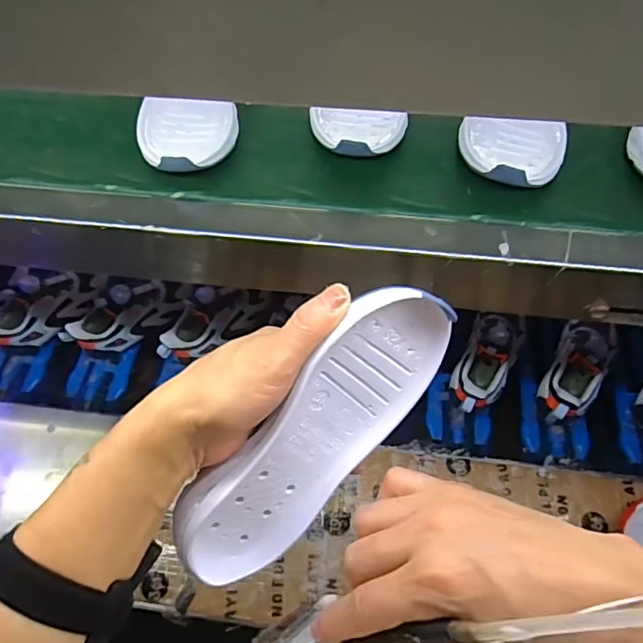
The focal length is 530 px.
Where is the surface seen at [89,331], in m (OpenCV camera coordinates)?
(-0.332, 0.015, 0.758)

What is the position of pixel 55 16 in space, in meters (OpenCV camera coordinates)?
(-0.465, -0.535, 0.926)

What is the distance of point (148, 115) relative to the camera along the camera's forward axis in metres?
0.476

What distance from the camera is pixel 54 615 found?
0.842 ft

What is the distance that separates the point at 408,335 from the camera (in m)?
0.329

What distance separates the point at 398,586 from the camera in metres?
0.240

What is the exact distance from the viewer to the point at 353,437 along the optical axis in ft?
1.156

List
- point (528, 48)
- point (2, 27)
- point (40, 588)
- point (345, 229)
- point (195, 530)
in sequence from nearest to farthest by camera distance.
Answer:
point (40, 588) → point (195, 530) → point (345, 229) → point (528, 48) → point (2, 27)

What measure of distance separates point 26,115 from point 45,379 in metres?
0.463

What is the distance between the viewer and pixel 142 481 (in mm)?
284

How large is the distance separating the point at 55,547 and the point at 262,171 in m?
0.331

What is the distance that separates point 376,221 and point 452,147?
0.107 metres

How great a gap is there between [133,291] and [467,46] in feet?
1.799

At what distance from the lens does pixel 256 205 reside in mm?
446

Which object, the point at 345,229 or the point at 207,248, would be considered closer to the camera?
the point at 345,229

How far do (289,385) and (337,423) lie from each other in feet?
0.193

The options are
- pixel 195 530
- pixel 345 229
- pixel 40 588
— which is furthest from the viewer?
pixel 345 229

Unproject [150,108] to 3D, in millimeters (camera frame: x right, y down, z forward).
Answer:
(-155, -193, 479)

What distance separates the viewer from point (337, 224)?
0.436 metres

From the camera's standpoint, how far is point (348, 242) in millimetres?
431

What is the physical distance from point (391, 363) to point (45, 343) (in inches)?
27.18

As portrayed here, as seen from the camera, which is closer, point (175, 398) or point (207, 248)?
point (175, 398)
